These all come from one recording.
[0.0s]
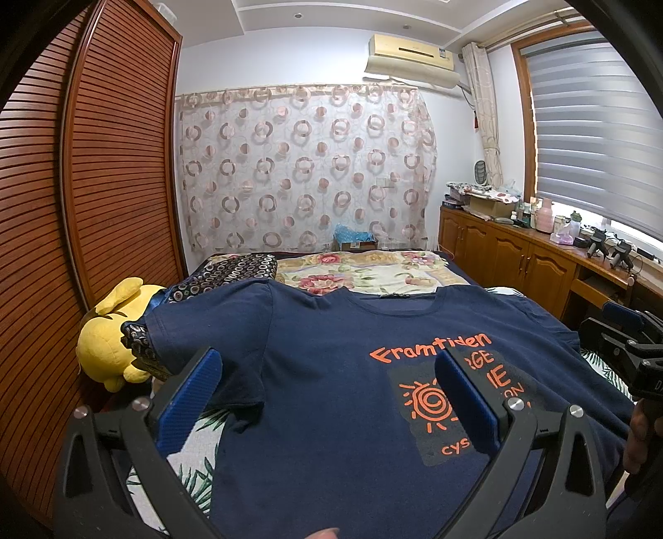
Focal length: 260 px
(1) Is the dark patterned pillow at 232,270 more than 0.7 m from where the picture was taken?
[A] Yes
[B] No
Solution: B
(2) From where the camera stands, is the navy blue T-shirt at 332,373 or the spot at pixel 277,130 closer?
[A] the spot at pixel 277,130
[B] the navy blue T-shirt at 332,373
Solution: B
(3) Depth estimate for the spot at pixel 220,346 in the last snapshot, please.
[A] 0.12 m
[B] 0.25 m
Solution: B
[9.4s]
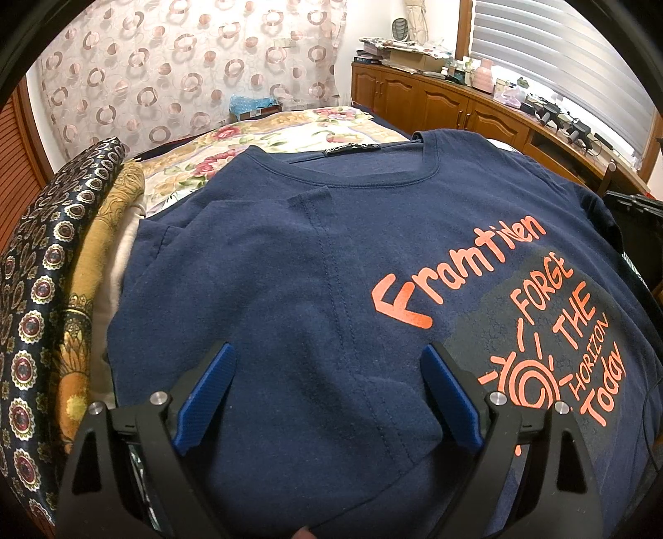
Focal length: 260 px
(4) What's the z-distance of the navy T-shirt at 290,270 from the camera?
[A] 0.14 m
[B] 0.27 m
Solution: A
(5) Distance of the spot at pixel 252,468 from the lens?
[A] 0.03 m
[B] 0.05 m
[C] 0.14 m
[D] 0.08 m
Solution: D
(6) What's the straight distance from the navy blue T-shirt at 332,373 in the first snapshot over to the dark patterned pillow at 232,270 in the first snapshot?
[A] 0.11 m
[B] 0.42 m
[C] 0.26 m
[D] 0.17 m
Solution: C
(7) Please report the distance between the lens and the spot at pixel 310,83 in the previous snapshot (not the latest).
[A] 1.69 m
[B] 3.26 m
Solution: A
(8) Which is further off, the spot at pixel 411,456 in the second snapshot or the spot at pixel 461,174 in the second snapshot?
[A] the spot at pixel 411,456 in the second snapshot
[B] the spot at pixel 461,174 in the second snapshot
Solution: B
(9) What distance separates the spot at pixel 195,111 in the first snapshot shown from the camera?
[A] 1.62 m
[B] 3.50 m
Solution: A
